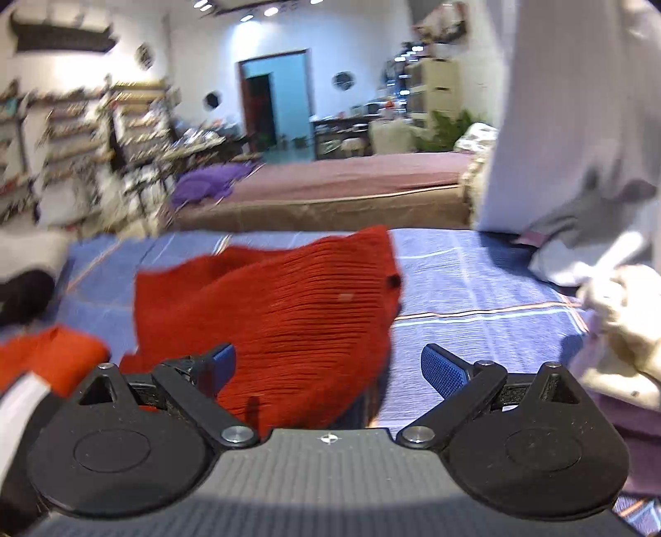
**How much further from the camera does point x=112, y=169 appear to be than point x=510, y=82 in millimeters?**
2548 mm

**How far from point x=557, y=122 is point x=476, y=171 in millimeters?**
748 mm

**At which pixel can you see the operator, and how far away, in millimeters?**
This photo doesn't show any operator.

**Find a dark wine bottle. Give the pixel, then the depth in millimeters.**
I don't see the dark wine bottle anywhere in the frame.

